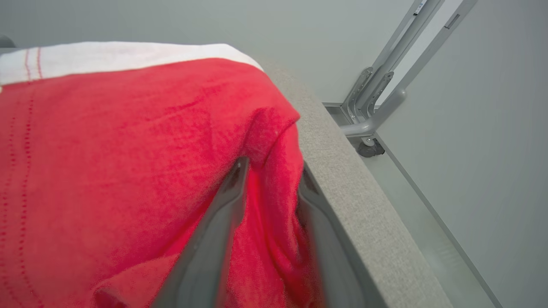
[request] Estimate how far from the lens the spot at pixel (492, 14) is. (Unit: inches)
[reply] ~15.9 in.
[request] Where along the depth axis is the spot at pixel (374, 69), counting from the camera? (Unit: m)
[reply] ~0.739 m.
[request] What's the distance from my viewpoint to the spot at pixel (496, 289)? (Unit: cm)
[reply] ~41.8 cm.
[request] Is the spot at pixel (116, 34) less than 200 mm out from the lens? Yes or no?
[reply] No.
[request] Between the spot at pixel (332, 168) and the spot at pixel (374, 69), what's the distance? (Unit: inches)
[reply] ~26.7 in.
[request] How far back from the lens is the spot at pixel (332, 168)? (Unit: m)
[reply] ~0.216 m.
